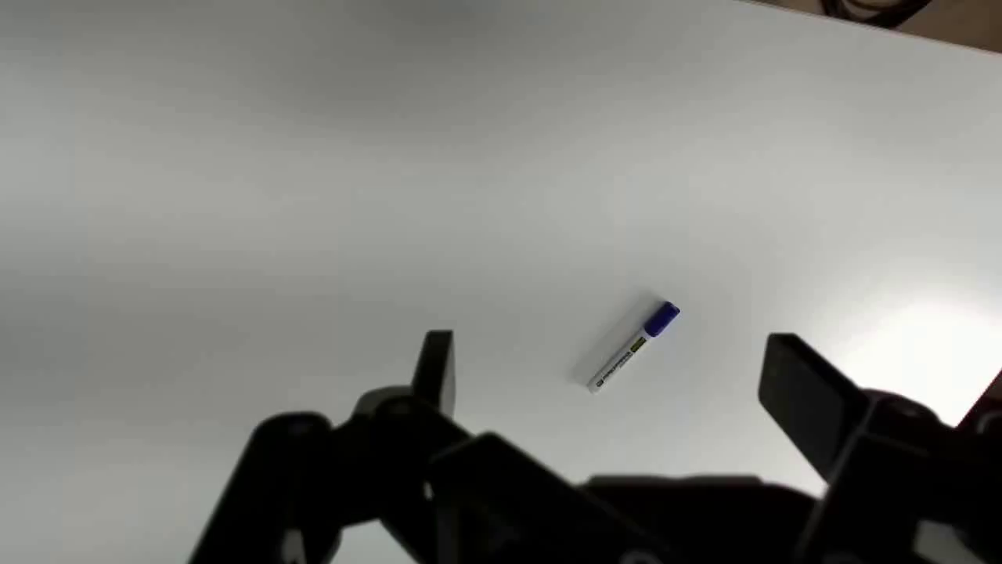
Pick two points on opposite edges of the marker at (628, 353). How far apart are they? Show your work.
Physical size ≈ 13.1 cm
Opposite edges: (591, 392), (674, 305)
Size in the image = √((674 - 591)² + (392 - 305)²) = 120 px
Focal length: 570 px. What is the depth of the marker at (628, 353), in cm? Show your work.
Distance = focal length · physical size / size in the image = 570 · 13.1 / 120 = 62.2 cm
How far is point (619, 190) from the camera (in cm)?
52.1
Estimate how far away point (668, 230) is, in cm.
54.9
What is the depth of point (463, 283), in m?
0.55
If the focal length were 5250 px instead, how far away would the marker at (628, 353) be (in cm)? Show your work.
Distance = focal length · physical size / size in the image = 5250 · 13.1 / 120 = 573.1 cm
